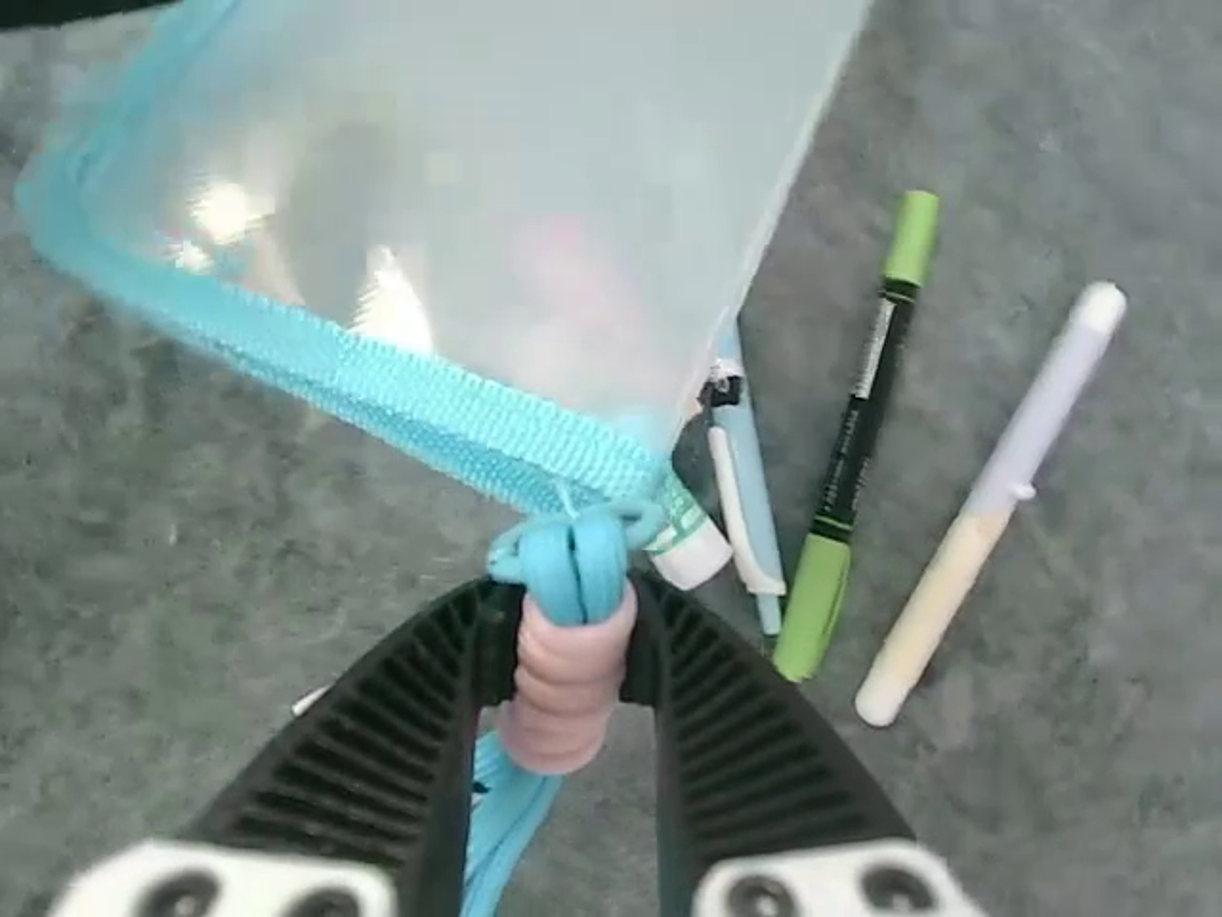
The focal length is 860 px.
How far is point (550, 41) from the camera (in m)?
0.241
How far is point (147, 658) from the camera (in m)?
0.227
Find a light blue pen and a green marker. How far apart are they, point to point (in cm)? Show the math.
Light blue pen: at (732, 434), depth ≈ 24.1 cm
Green marker: at (812, 610), depth ≈ 23.9 cm
Offset across the image ≈ 5.4 cm
Depth offset = 24.1 − 23.9 = 0.2 cm
Distance = √(offset across the image² + depth offset²) = √(5.4² + 0.2²) = 5.4 cm
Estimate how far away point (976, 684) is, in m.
0.253
